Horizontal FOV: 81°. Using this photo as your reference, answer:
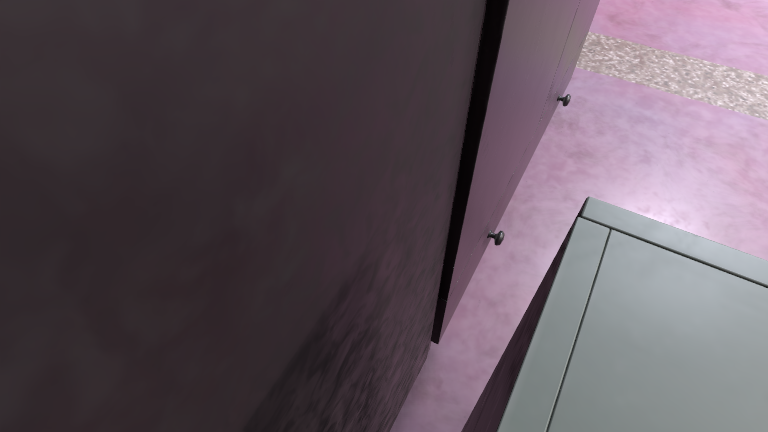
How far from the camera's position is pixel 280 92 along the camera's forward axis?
168mm

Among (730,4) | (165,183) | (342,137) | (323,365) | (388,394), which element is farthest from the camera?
(730,4)

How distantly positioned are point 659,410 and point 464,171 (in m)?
0.352

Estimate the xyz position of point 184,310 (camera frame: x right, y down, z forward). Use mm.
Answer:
(-74, 35, 167)

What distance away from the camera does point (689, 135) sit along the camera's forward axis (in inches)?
54.92

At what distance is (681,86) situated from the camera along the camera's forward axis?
154.0 cm

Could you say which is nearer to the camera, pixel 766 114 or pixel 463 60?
pixel 463 60

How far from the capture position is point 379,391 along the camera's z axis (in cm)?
61.4

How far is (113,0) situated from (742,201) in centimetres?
154.4

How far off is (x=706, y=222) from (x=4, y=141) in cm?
144.7

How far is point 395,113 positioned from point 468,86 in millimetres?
158

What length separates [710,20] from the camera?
1784mm

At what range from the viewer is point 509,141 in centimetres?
67.9

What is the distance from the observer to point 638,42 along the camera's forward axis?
170.2 cm

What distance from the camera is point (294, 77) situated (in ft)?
0.565

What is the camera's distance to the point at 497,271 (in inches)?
44.03

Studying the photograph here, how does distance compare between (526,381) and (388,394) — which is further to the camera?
(388,394)

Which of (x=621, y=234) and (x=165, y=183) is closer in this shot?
(x=165, y=183)

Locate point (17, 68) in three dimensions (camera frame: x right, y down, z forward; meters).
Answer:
(-0.073, -0.030, 0.090)

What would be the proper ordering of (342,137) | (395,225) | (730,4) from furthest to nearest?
(730,4) > (395,225) > (342,137)

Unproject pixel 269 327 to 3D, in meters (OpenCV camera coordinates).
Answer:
(-0.060, 0.059, 0.236)

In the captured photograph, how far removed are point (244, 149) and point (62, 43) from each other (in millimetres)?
70

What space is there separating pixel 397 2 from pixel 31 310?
0.195 meters
